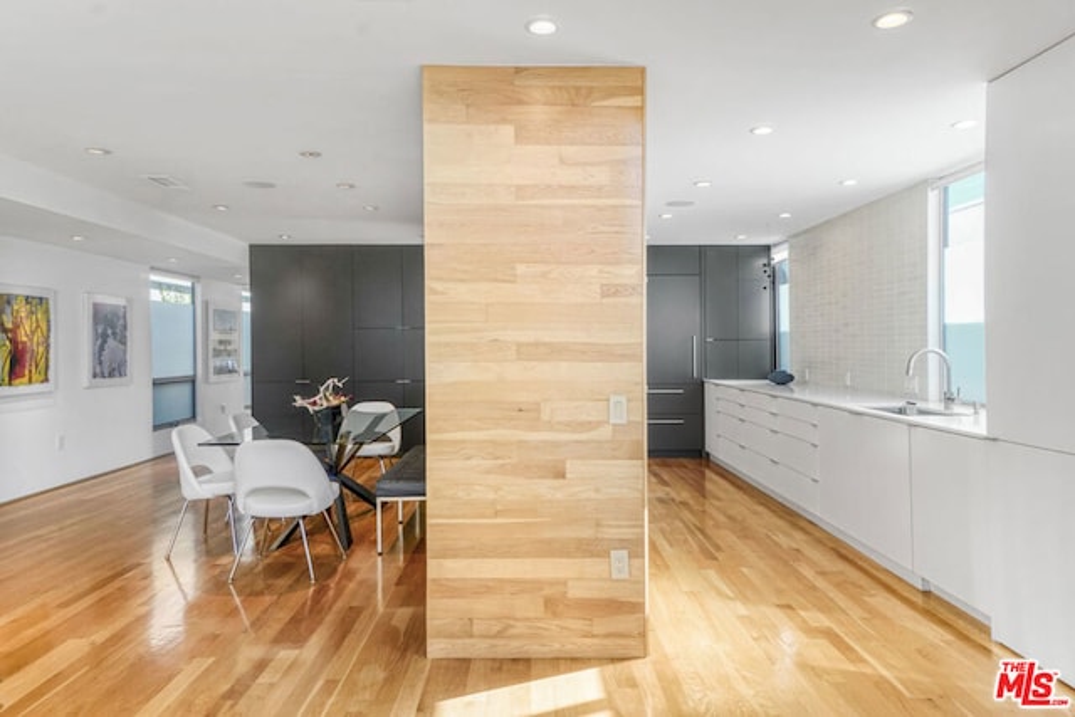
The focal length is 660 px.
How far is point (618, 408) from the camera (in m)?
2.838
